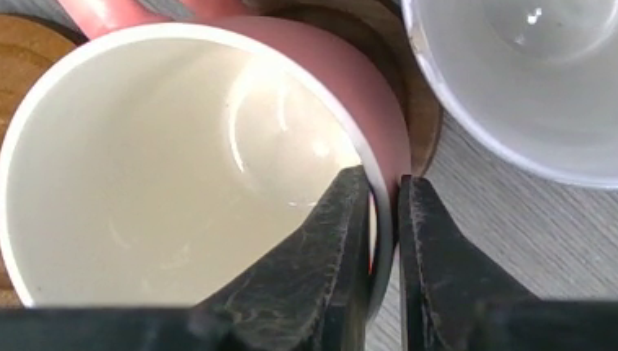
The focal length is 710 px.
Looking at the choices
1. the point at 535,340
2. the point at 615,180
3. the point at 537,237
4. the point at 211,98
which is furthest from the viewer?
the point at 537,237

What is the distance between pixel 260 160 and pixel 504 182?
9.1 cm

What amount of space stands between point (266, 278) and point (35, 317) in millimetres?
55

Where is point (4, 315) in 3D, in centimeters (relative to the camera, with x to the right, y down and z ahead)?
(-1.4, 0.7, 3.7)

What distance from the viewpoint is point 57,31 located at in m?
0.25

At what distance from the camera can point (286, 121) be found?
19.2 cm

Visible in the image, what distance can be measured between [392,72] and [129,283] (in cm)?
10.8

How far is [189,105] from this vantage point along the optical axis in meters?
0.18

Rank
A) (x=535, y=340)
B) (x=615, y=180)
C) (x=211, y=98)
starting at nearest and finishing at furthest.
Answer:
(x=535, y=340) → (x=615, y=180) → (x=211, y=98)

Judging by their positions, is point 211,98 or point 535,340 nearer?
point 535,340

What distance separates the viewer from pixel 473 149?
9.40 inches

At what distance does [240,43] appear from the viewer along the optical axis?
0.13 m

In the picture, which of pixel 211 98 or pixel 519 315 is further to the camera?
pixel 211 98

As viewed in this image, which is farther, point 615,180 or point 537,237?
point 537,237

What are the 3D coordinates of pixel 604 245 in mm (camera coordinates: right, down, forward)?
(102, 24, 237)

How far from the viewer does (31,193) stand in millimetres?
155

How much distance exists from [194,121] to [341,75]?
56mm

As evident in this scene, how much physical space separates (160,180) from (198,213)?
0.53 inches

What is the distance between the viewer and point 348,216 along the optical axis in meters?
0.11

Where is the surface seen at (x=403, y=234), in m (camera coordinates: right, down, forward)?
(0.015, 0.009, 0.108)

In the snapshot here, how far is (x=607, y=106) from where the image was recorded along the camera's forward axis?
6.00 inches

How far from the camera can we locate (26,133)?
5.80 inches

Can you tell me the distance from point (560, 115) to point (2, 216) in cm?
12.0
